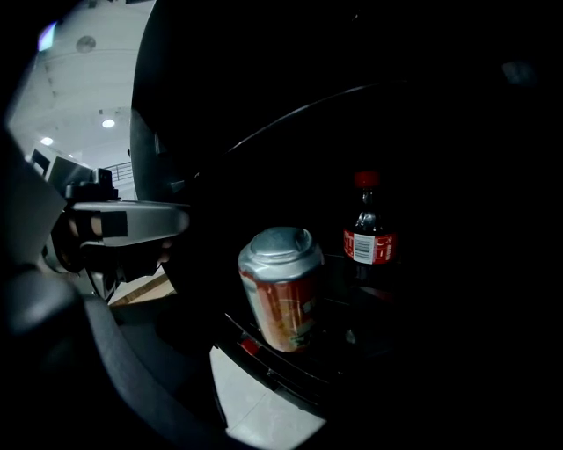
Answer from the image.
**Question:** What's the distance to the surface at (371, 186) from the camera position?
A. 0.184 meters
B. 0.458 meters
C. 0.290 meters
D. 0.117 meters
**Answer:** D

